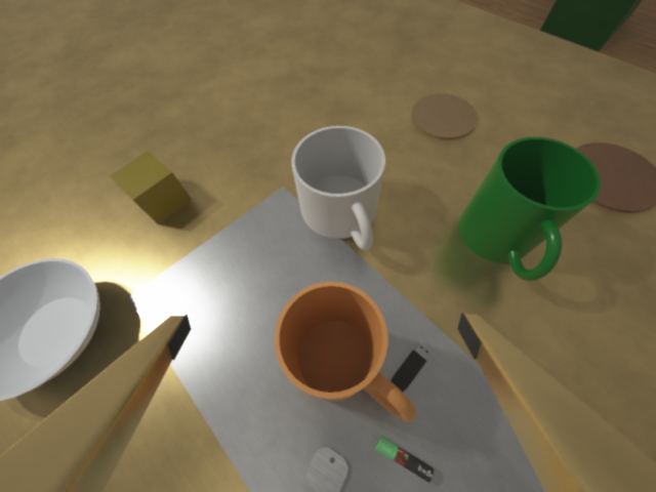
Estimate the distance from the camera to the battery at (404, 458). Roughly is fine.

23 centimeters

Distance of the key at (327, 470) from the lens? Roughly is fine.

23 centimeters

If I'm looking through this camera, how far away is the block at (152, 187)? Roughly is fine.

32 centimeters

